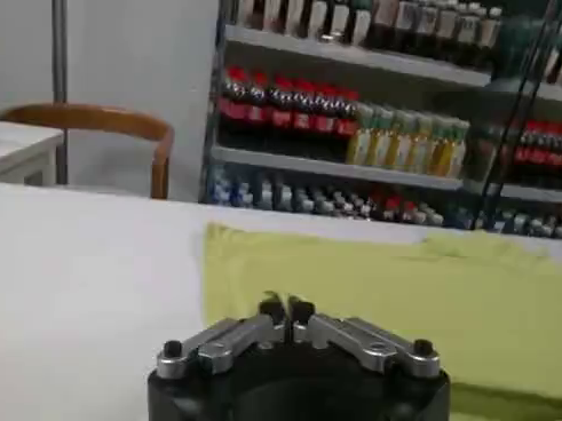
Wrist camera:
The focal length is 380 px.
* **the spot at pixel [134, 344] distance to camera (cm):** 23
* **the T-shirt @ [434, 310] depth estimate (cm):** 34
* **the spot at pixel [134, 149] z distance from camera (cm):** 171
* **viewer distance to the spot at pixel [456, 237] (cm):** 54
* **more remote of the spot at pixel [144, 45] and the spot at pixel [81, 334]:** spot at pixel [144, 45]
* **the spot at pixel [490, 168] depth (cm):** 129
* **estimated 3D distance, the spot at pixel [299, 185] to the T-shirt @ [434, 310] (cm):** 116
